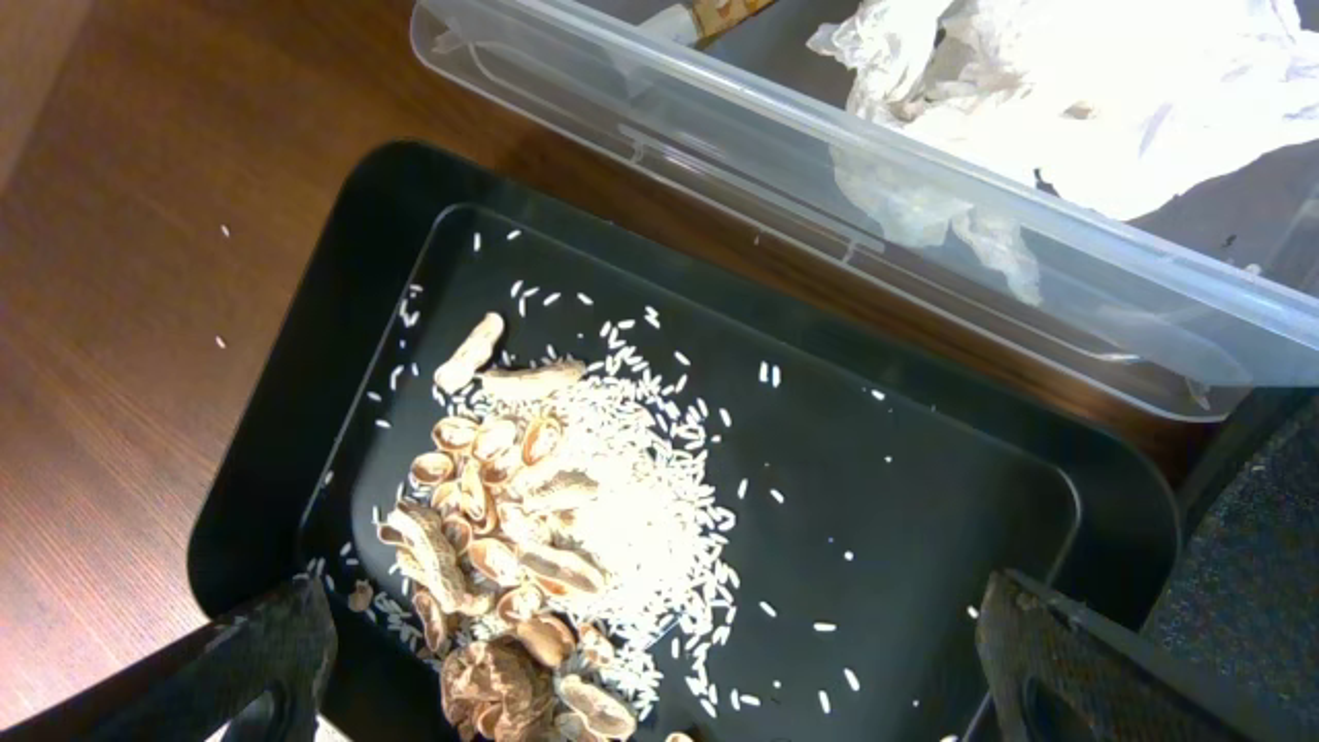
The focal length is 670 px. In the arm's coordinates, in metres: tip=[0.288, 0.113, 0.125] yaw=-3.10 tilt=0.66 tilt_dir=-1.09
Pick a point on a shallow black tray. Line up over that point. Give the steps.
Shallow black tray: pixel (1010, 487)
Going straight down, the gripper lands at: (784, 528)
Offset right in the image ≈ 0.068 m
Offset up in the image ≈ 0.014 m
Image right, in the arm's axes = (cos(yaw), sin(yaw)) = (cos(-3.10), sin(-3.10)) = (-0.999, -0.042)
Image up, in the arm's axes = (-sin(yaw), cos(yaw)) = (0.042, -0.999)
Move = offset right × image right + offset up × image up = 0.068 × (-0.999, -0.042) + 0.014 × (0.042, -0.999) = (-0.067, -0.017) m
New position = tip + move = (0.288, 0.113) + (-0.067, -0.017) = (0.221, 0.096) m
Distance to move = √((-0.067)² + (-0.017)²) = 0.069 m
Lined up before moving (within 0.02 m)? 0.069 ≥ 0.02, so no
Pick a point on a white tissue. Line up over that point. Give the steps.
White tissue: pixel (1124, 95)
Going straight down, the gripper lands at: (784, 528)
Offset right in the image ≈ 0.096 m
Offset up in the image ≈ 0.118 m
Image right, in the arm's axes = (cos(yaw), sin(yaw)) = (cos(-3.10), sin(-3.10)) = (-0.999, -0.042)
Image up, in the arm's axes = (-sin(yaw), cos(yaw)) = (0.042, -0.999)
Move = offset right × image right + offset up × image up = 0.096 × (-0.999, -0.042) + 0.118 × (0.042, -0.999) = (-0.091, -0.122) m
New position = tip + move = (0.288, 0.113) + (-0.091, -0.122) = (0.197, -0.009) m
Distance to move = √((-0.091)² + (-0.122)²) = 0.152 m
Lined up before moving (within 0.02 m)? 0.152 ≥ 0.02, so no
